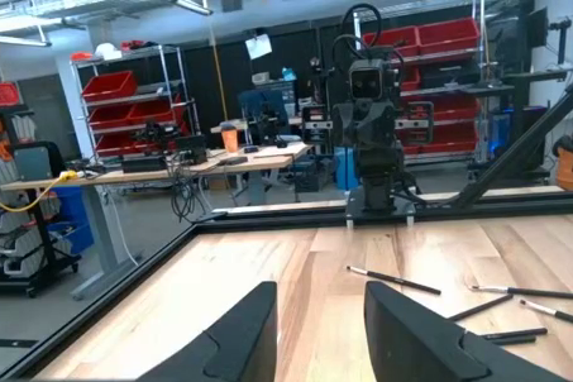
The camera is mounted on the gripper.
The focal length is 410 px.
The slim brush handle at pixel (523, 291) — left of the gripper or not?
nope
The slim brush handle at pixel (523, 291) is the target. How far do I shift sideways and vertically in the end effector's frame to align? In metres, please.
Move the gripper 0.261m to the right and 0.168m down.
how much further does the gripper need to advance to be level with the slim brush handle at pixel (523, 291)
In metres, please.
About 0.319m, forward only.
